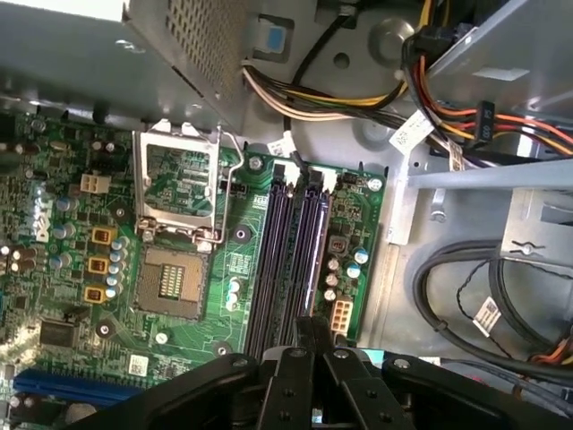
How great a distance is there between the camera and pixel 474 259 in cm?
21.5

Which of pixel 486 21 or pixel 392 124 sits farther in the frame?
pixel 392 124

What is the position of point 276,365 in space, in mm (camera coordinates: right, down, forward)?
(-3, 46, 111)

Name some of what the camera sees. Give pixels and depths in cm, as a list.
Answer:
- open processor socket (171,282): 21.8 cm

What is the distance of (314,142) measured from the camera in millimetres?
220

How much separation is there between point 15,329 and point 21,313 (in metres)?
0.011

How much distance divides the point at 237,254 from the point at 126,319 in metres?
0.082

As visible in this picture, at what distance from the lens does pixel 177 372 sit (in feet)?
0.733

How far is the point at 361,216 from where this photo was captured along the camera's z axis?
21.4 cm

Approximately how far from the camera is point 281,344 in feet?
0.690

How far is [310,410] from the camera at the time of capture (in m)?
0.080

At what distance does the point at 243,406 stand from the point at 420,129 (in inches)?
5.98

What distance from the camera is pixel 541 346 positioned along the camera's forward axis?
194mm

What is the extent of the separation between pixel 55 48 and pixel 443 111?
167 millimetres

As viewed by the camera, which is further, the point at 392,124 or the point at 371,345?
the point at 371,345

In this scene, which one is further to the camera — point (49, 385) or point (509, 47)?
point (49, 385)

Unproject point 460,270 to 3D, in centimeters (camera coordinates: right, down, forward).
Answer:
(11.4, 3.4, 23.0)

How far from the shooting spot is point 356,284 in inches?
8.53
